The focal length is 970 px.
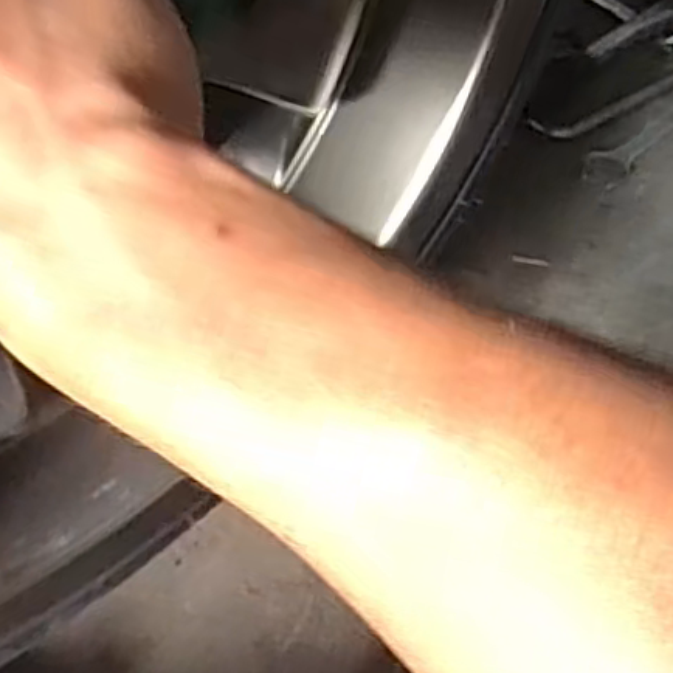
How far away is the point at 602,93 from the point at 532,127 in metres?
0.08

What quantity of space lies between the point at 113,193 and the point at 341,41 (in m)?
0.25

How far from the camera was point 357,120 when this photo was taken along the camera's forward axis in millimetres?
454

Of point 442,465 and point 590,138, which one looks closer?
point 442,465

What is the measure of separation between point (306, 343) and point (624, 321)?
0.70m

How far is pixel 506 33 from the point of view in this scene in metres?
0.41

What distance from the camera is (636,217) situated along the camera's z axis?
84.8 cm

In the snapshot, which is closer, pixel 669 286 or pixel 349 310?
pixel 349 310

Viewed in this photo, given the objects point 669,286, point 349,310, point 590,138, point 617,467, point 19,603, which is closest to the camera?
point 617,467

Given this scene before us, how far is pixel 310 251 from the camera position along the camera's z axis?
0.491ft

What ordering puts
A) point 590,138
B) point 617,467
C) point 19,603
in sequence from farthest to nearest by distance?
point 590,138, point 19,603, point 617,467

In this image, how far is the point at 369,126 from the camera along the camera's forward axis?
0.45 meters

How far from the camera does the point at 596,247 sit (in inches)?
33.13

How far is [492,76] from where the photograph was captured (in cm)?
41.9

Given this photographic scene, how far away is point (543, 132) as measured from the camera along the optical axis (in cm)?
95.8

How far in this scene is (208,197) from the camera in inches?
6.31

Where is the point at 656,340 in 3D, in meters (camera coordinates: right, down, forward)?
(0.267, 0.003, 0.785)

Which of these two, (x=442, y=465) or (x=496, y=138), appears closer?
(x=442, y=465)

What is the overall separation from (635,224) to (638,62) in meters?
0.20

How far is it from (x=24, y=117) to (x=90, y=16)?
0.085 feet

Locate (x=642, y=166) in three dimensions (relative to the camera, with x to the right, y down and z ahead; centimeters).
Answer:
(29.8, -16.5, 92.1)

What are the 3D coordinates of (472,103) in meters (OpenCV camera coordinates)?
(0.060, -0.103, 0.424)
